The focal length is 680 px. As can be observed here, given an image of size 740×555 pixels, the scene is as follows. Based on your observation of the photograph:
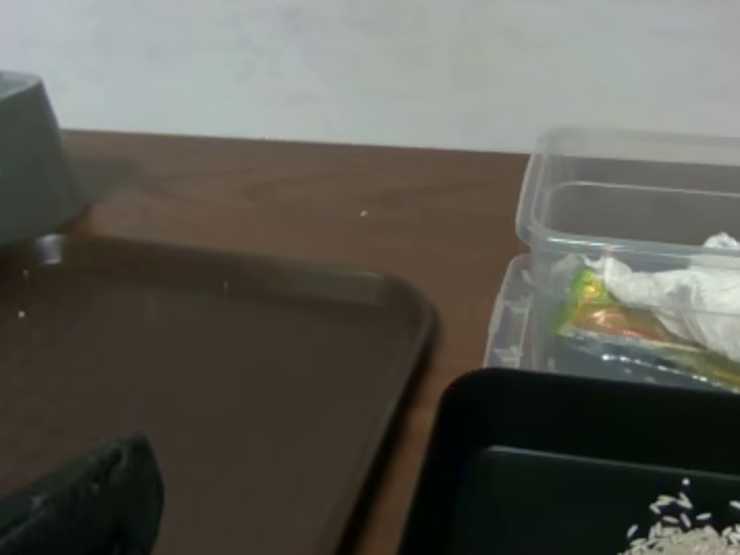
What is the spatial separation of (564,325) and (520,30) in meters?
0.30

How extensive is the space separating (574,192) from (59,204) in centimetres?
37.3

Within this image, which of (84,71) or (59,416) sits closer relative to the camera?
(59,416)

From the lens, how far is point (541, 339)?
1.199 feet

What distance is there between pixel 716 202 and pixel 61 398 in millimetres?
365

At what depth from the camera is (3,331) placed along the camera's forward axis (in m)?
0.42

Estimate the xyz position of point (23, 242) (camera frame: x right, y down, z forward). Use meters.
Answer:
(-0.226, -0.025, 0.487)

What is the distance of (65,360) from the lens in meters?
0.40

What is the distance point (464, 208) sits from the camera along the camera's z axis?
1.700 feet

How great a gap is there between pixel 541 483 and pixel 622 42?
0.39 meters

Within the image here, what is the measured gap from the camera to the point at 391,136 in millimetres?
625

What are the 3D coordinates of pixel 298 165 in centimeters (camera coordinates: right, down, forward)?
(-6.0, -9.9, 60.3)

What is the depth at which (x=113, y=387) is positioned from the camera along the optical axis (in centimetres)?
37.6

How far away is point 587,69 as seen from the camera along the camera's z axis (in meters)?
0.55

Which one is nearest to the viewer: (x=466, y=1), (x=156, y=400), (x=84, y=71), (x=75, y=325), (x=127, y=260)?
(x=156, y=400)

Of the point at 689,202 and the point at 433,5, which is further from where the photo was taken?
the point at 433,5

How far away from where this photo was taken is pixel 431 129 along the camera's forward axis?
0.61 metres

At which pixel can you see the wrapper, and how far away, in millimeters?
(676, 348), 318 millimeters
